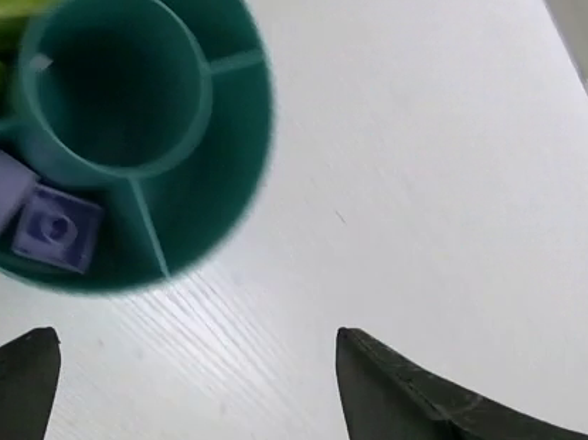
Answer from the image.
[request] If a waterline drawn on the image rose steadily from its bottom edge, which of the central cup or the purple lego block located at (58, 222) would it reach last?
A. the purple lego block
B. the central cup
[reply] B.
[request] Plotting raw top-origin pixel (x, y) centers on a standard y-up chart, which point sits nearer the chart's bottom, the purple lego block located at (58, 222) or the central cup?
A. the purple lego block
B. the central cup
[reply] B.
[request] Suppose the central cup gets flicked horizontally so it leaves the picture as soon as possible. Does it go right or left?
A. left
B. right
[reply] A.
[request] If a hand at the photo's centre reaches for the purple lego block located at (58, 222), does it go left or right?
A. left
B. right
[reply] A.
